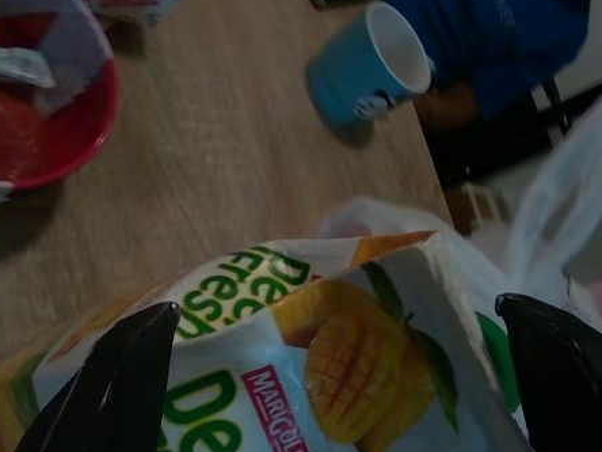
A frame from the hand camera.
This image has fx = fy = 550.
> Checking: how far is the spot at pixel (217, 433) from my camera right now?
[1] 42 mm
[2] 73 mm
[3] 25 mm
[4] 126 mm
[4] 126 mm
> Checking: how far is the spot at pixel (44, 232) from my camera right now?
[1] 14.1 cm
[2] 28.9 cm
[2] 28.9 cm
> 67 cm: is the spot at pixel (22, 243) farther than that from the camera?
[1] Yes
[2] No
[2] No
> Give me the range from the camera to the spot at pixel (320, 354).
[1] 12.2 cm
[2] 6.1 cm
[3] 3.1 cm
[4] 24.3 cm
[1] 12.2 cm
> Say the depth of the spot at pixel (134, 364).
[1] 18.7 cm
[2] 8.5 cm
[2] 8.5 cm
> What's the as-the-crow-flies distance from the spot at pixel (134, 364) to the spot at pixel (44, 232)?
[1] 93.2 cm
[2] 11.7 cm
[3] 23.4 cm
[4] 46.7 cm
[3] 23.4 cm
